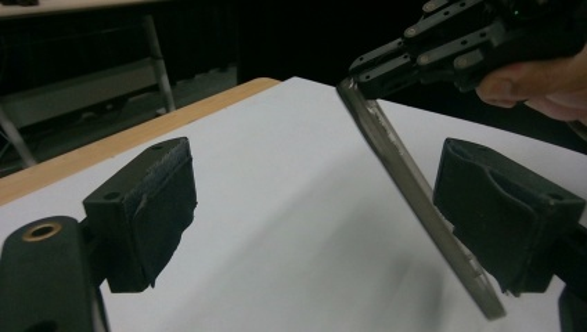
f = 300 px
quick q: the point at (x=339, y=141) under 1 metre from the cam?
yes
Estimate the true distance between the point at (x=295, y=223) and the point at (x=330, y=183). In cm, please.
I get 7.7 centimetres.
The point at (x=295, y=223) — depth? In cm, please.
The depth is 30.5 centimetres.
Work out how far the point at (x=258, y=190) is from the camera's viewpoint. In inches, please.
Looks like 13.7 inches.
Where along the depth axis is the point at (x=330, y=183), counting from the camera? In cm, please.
35.8 centimetres, roughly.
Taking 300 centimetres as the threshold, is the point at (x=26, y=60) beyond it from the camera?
no
